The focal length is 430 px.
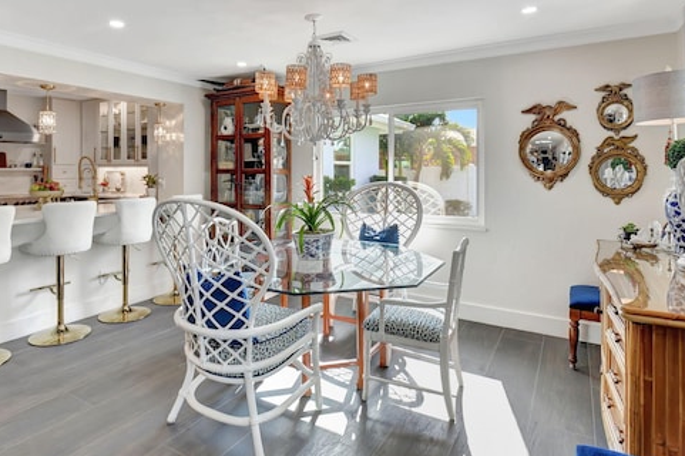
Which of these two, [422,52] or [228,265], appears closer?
[228,265]

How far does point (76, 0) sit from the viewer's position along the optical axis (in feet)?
8.67

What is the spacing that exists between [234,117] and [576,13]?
3509mm

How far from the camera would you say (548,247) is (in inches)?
151

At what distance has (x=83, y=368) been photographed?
298cm

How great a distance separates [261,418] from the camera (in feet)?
6.96

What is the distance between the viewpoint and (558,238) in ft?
12.5

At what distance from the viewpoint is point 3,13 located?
281 cm

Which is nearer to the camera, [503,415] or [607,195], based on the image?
[503,415]

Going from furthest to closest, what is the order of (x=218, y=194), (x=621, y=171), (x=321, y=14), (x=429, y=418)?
(x=218, y=194) → (x=621, y=171) → (x=321, y=14) → (x=429, y=418)

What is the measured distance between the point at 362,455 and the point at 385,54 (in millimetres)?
3378

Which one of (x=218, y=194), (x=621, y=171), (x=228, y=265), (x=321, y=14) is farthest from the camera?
(x=218, y=194)

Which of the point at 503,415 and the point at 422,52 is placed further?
the point at 422,52

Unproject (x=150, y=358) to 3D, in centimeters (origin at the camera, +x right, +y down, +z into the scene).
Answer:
(-142, 95, 316)

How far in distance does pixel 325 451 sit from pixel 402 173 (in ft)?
9.61

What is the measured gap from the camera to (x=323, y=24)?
3186 mm

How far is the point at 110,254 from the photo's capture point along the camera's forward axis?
4.18 m

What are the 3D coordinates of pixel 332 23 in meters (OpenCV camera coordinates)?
(-0.08, -1.54, 3.17)

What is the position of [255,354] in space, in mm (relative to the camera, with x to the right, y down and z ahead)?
(-435, 617, 2153)

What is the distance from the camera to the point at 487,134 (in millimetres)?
3985

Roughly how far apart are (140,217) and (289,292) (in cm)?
243

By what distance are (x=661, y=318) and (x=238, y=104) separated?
4495mm

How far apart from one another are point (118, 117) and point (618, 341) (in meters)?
6.72
